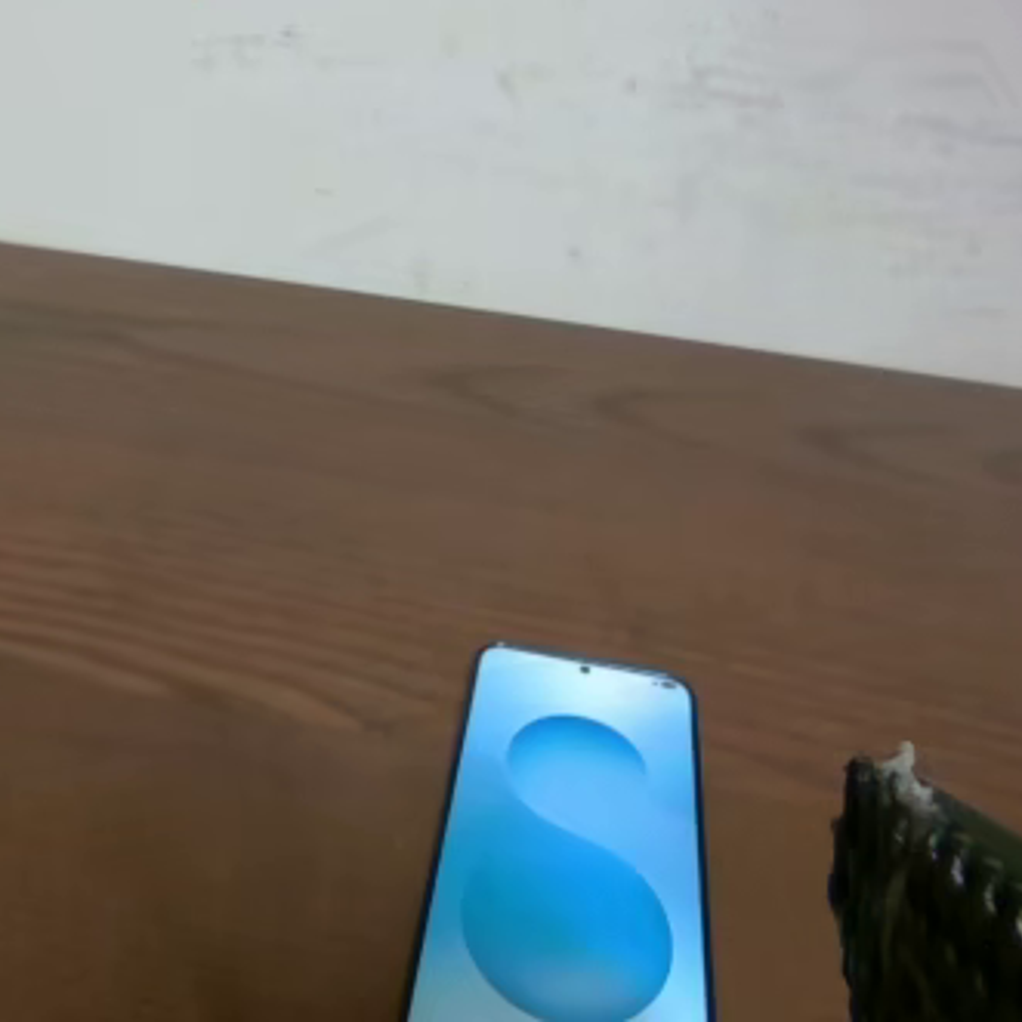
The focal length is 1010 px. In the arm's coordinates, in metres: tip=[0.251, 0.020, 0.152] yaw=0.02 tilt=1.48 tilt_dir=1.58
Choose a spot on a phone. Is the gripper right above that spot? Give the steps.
Phone: at (563, 930)
Where the gripper would land: below the picture
Gap right in the picture ≈ 0.059 m
Gap up in the picture ≈ 0.096 m
Picture right, in the arm's axes = (cos(yaw), sin(yaw)) = (cos(0.02), sin(0.02)) = (1.000, 0.020)
Picture up, in the arm's axes = (-sin(yaw), cos(yaw)) = (-0.020, 1.000)
Move = gap right · picture right + gap up · picture up = 0.059 · (1.000, 0.020) + 0.096 · (-0.020, 1.000) = (0.057, 0.097) m
New position = tip + move = (0.251, 0.020) + (0.057, 0.097) = (0.308, 0.117) m
Length of the move = √(0.057² + 0.097²) = 0.113 m
Lined up (within 0.02 m)? 0.113 ≥ 0.02, so no
